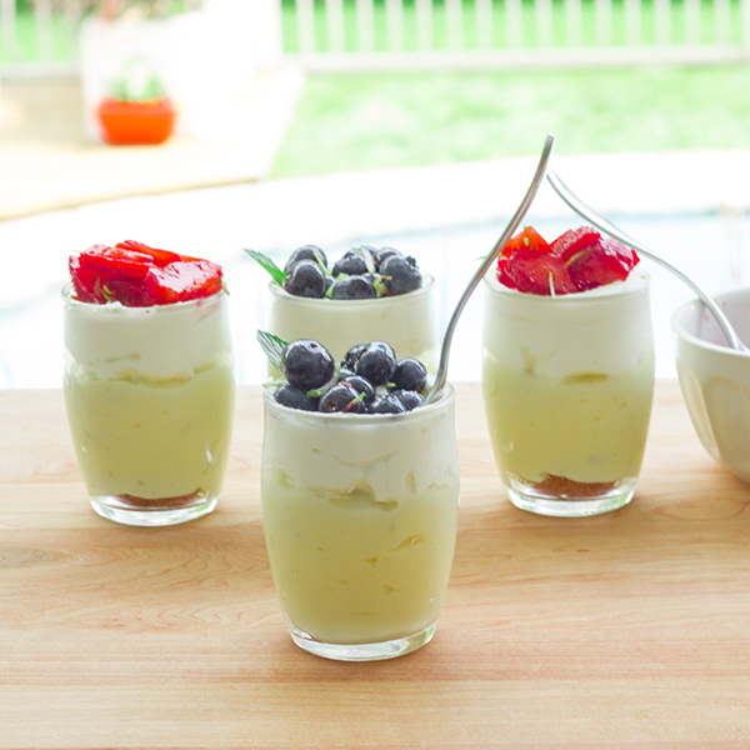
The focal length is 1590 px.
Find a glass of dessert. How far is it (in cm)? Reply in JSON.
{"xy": [359, 500], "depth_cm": 51.2}
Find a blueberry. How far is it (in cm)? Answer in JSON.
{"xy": [308, 364], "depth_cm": 51.2}
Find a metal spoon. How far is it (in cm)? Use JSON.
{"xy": [485, 266], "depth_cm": 50.4}
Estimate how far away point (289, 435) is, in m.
0.513
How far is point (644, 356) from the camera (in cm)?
62.3
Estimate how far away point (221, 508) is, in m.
0.643
